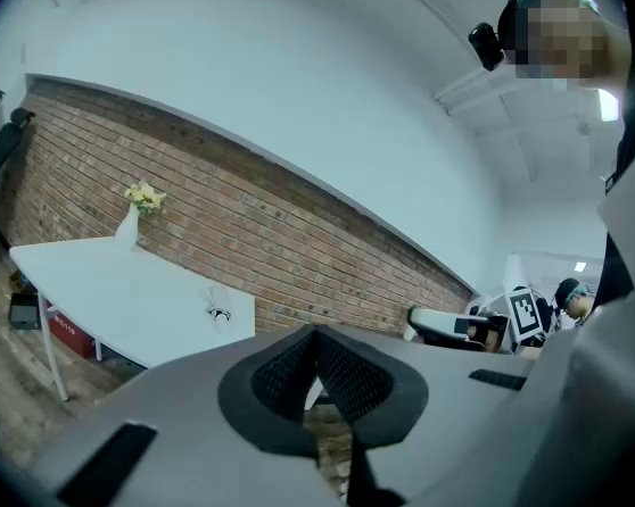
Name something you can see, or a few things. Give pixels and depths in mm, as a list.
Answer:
- umbrella (216, 309): 498 mm

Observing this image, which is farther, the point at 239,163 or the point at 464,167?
the point at 464,167

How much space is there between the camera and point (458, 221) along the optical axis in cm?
121.3

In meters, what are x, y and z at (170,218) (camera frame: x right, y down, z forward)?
(-0.708, -0.158, 0.660)

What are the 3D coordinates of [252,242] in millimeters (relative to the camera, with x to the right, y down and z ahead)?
(-328, -52, 826)

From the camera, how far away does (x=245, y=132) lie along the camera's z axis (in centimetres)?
60.7

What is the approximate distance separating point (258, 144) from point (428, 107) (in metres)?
1.352

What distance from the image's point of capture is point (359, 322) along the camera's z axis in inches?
45.07

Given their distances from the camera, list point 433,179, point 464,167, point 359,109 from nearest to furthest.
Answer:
point 359,109 < point 433,179 < point 464,167

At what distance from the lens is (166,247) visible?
67.1 cm

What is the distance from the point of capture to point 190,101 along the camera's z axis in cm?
48.7

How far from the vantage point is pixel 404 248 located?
1207 mm

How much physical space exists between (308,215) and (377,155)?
1.707 ft

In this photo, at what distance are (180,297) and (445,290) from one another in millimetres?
2090

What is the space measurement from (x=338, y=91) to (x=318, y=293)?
3.816ft

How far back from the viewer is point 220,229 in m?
0.760

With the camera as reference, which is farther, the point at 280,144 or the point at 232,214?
the point at 232,214

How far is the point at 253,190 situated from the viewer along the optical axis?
2.586 feet
